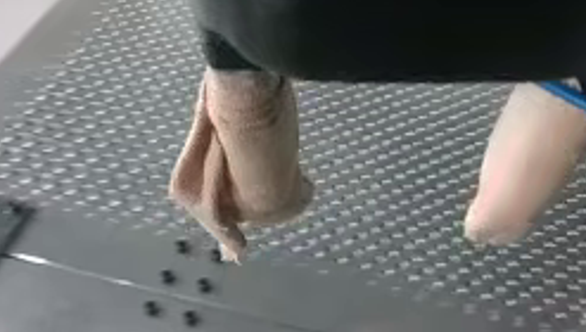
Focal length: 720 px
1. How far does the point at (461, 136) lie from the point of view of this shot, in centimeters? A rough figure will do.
71 cm
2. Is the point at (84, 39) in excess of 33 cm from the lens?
yes
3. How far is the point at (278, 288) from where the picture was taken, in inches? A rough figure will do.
23 in
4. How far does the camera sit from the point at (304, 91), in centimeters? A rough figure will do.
75 cm
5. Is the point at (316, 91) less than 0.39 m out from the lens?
no
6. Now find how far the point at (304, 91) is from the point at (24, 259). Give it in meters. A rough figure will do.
0.31 m
